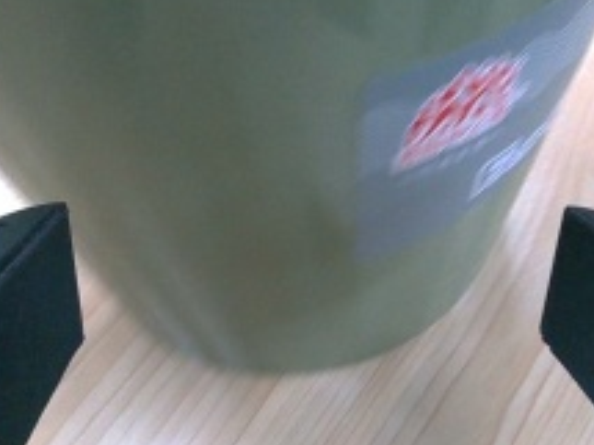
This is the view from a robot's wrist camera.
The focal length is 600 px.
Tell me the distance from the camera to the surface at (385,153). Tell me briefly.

Around 10.9 centimeters.

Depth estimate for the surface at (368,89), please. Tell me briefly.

It's roughly 9.5 centimeters from the lens.

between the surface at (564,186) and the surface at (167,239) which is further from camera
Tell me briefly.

The surface at (564,186) is the farther one.

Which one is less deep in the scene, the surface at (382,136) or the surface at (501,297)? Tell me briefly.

The surface at (382,136), by the look of it.

